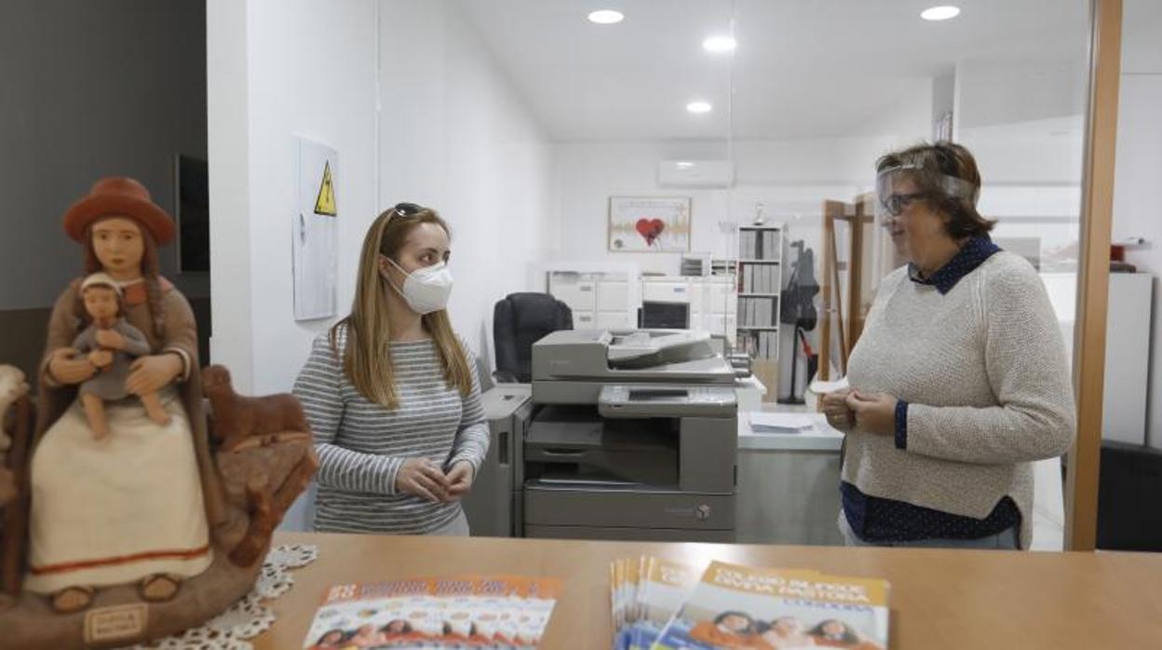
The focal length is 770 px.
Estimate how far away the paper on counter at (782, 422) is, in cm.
264.8
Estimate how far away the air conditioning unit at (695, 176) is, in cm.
345.5
